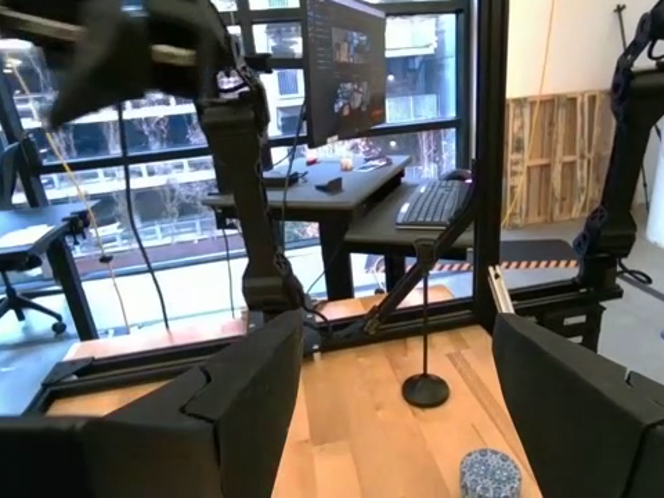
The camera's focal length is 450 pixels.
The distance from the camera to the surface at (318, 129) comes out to 1120 mm.
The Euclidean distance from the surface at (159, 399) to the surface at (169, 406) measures 3 mm.
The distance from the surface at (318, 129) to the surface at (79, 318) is 1719 mm.
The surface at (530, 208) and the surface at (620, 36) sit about 1396 mm from each other.
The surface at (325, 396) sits 669 mm from the camera.
